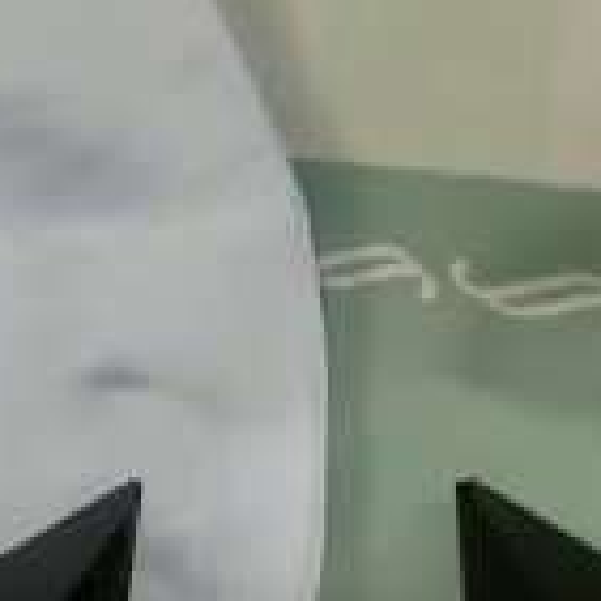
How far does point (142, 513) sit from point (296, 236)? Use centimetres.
Roughly 7.6 centimetres in a straight line.
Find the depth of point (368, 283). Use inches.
It's roughly 7.0 inches from the lens.
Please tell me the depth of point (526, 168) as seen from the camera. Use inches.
The depth is 6.3 inches.
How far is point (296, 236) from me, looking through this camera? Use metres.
0.182 metres, roughly.
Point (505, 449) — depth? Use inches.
Around 6.8 inches.
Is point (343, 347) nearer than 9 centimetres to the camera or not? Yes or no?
No.
